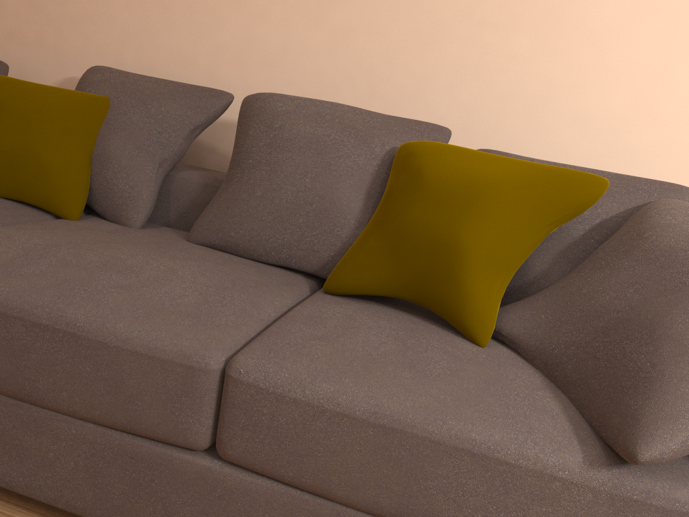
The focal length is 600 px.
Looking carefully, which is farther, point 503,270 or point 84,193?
point 84,193

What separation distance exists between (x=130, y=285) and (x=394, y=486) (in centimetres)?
80

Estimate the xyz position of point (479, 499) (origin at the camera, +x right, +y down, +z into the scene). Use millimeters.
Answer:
(257, 458, 1136)

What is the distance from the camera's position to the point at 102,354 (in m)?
1.29

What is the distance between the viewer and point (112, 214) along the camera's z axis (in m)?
2.15

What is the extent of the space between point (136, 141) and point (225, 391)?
1277 mm

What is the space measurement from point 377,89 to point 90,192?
3.95 feet

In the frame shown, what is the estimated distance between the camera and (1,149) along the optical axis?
6.88ft

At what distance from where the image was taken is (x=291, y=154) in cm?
193

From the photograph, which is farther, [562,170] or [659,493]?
[562,170]

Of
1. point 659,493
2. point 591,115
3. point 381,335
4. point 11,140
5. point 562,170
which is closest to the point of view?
point 659,493

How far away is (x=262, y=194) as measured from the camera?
1.93 m

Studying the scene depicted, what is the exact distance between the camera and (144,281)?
152cm

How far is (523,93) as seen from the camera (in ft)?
7.69

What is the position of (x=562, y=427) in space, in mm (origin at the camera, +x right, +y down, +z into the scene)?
(432, 333, 1180)

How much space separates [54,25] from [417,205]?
7.11ft

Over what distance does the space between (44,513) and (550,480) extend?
1203 mm

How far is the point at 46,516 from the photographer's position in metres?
1.46

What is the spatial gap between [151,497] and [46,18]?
242 centimetres

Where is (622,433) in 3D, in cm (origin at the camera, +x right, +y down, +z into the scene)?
(50, 32, 108)

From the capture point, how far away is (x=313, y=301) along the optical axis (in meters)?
1.69

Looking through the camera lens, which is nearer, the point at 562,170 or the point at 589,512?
the point at 589,512

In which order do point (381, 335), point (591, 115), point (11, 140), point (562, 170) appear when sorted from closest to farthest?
point (381, 335)
point (562, 170)
point (11, 140)
point (591, 115)
